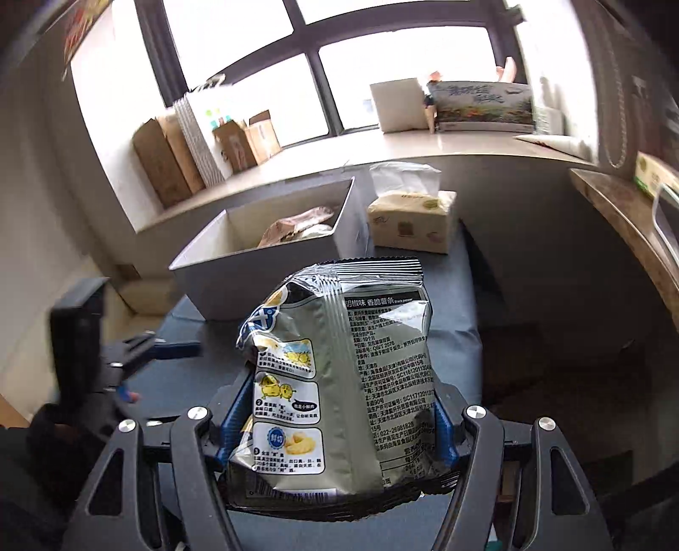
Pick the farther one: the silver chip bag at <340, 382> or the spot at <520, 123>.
The spot at <520, 123>.
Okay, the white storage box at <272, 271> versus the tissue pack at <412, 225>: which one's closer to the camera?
The white storage box.
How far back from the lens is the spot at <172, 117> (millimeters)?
~686 millimeters.
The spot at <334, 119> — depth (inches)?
~34.5 inches.
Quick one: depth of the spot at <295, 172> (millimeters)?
~555 millimeters.
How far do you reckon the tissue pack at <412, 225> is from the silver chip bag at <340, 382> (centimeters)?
~35.0 centimeters.
